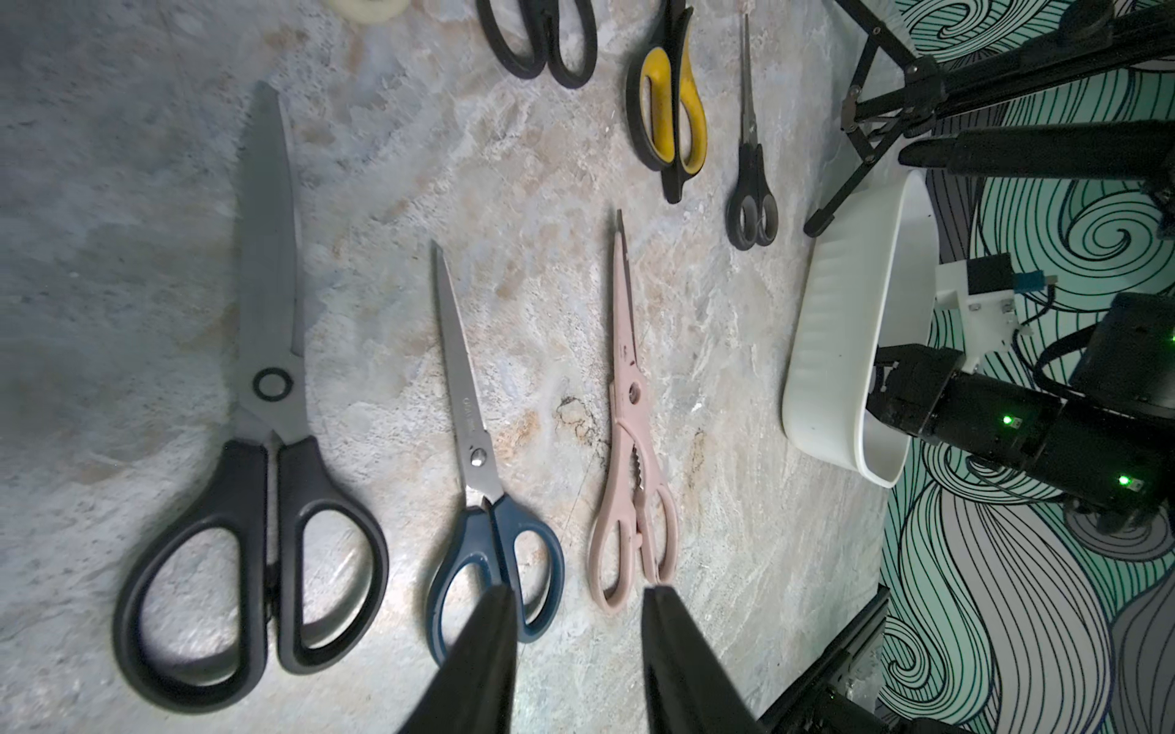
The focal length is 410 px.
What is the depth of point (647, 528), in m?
0.24
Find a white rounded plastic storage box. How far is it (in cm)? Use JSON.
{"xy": [866, 304], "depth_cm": 31.7}
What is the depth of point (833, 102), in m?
0.38
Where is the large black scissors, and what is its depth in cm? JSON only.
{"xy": [544, 41], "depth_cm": 17.4}
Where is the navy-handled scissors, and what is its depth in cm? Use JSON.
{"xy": [491, 523], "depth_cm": 17.8}
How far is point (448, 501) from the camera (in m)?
0.17
